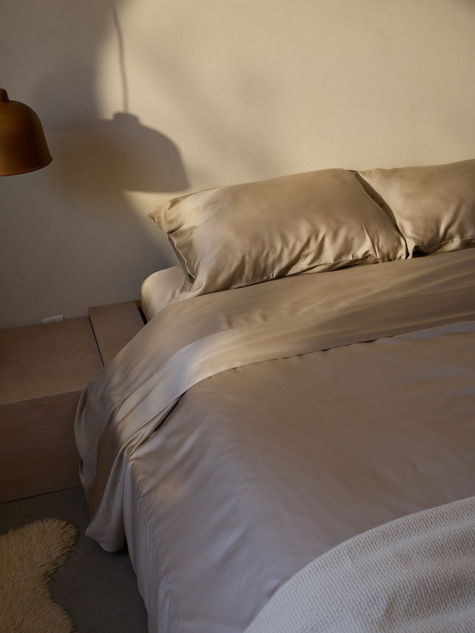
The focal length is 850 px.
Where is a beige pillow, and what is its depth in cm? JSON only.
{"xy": [276, 229], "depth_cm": 246.0}
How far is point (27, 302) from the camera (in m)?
2.725
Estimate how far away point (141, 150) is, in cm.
265.9
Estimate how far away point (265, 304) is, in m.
2.301
